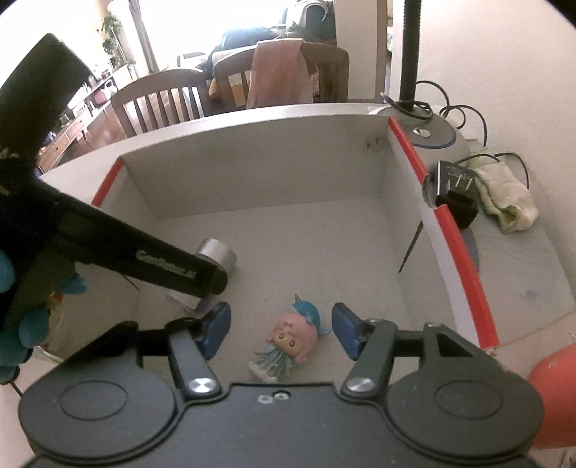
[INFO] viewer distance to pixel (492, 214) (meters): 0.26
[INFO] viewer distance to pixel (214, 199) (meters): 0.30
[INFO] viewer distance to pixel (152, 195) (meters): 0.28
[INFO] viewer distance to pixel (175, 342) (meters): 0.07
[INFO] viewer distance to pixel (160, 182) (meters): 0.27
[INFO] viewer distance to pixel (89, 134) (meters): 2.53
